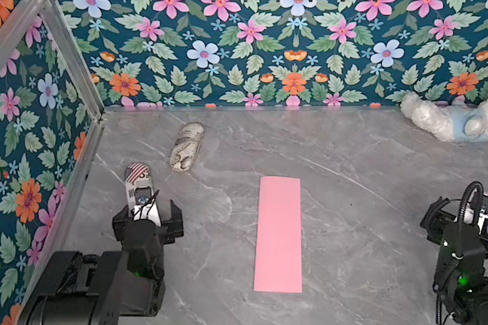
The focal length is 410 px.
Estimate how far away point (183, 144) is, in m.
1.093
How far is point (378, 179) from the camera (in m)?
1.077
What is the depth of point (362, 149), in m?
1.133
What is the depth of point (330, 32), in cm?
107.0
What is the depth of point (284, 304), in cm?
86.8
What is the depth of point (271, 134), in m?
1.166
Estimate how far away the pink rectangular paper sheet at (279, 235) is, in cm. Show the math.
Opposite edges: (256, 235), (302, 235)
True span ≈ 10.8 cm
Span in pixels = 302 - 256 = 46 px
Depth = focal length · true span / span in pixels = 410 · 10.8 / 46 = 96.3 cm
